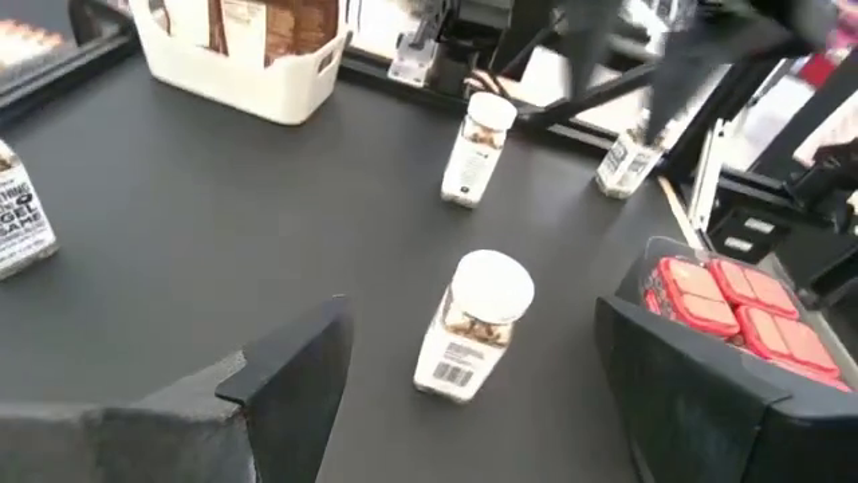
Imagine someone sliding the lid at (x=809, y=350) over to the white-lidded jar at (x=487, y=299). Right or left, in the image?
Answer:
Left
With fingers that open to 100 millimeters, is the white-lidded jar too wide for the gripper to close around it? Answer yes or no.
Answer:
No
